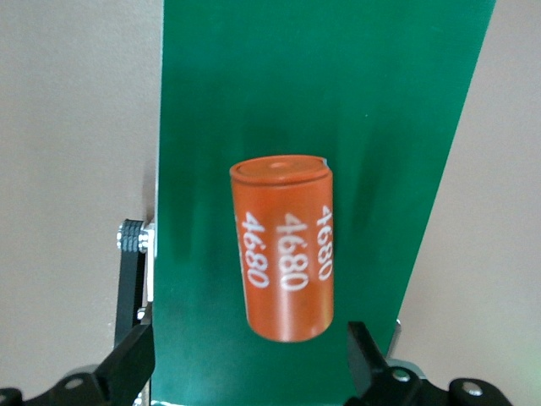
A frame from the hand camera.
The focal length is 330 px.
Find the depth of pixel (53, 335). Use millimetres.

262 millimetres

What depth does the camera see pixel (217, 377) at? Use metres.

0.207 metres

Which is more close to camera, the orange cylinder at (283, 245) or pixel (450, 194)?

the orange cylinder at (283, 245)

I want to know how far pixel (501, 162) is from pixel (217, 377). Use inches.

10.4 inches

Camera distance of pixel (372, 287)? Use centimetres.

19.2 centimetres

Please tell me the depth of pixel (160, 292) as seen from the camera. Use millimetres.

182 millimetres

